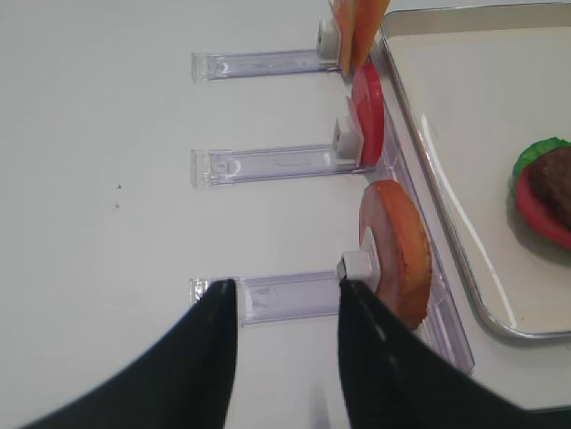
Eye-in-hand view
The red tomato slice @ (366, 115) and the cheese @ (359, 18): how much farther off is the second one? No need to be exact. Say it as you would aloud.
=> Seven centimetres.
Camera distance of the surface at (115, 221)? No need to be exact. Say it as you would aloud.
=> Thirty-seven centimetres.
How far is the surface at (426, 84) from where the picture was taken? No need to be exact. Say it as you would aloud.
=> Forty-six centimetres.
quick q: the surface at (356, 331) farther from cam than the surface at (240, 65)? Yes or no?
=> No.
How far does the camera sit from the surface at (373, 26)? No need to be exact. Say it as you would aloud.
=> Forty-two centimetres.
